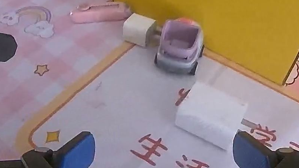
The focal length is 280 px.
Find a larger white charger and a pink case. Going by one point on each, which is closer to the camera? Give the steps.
Larger white charger: pixel (210, 120), depth: about 21.0 cm
Pink case: pixel (100, 12), depth: about 32.9 cm
Depths: 21.0 < 32.9
Closer to the camera: larger white charger
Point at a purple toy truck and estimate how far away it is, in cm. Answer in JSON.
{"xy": [180, 47], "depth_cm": 27.2}
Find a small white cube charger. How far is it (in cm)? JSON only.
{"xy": [136, 29], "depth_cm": 29.5}
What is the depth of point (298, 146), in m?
0.228
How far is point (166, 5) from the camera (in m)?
0.309
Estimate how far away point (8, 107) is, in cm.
23.6
